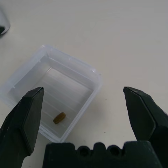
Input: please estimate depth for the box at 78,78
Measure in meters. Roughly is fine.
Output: 0.24 m
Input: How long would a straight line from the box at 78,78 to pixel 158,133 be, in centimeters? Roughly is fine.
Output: 17 cm
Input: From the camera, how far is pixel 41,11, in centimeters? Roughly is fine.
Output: 36 cm
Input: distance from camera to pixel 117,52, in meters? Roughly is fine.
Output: 0.27 m
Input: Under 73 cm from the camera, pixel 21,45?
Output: yes
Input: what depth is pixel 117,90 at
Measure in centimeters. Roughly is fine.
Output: 23 cm
